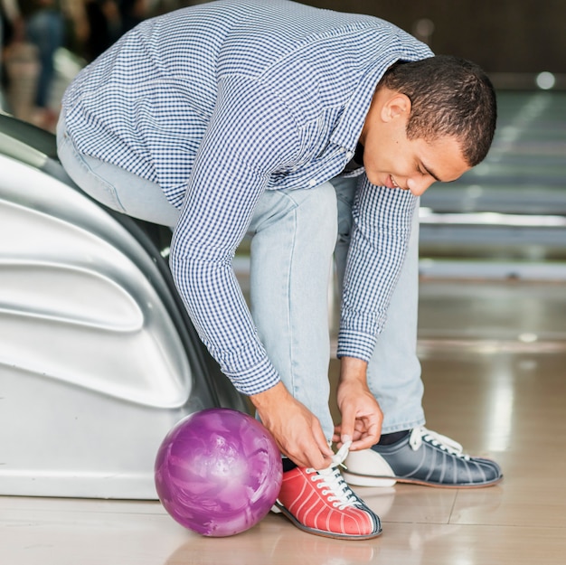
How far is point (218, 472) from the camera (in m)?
3.04
